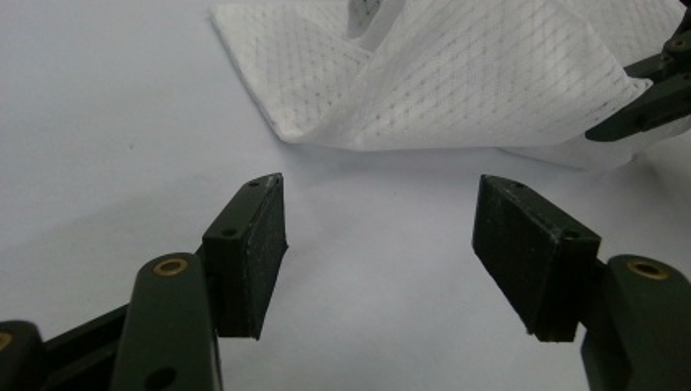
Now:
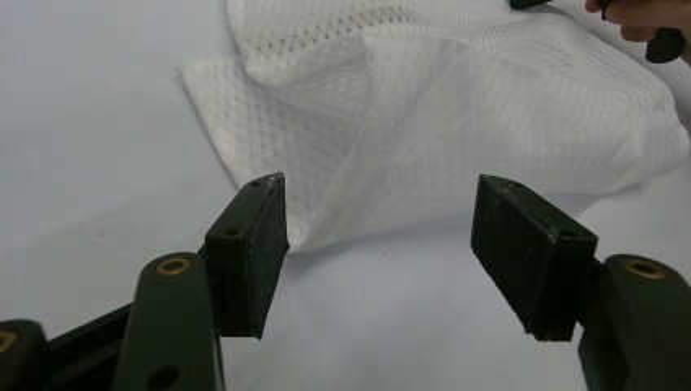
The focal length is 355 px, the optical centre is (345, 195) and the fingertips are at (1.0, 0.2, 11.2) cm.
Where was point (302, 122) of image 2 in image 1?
[331, 58]
